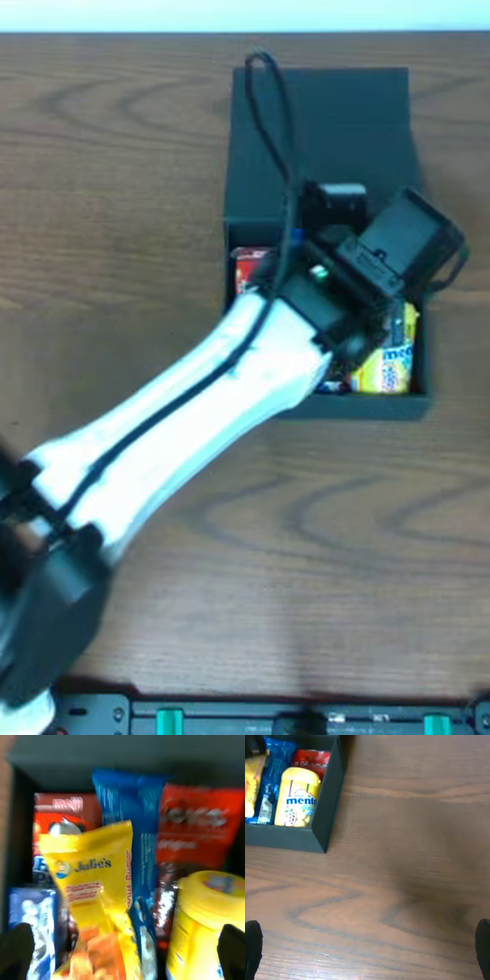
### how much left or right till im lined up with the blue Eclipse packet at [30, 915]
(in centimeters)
left by 6.4 cm

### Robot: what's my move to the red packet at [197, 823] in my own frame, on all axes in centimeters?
right by 6.3 cm; up by 1.6 cm; forward by 11.0 cm

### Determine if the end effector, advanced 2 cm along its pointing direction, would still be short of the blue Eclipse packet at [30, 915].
yep

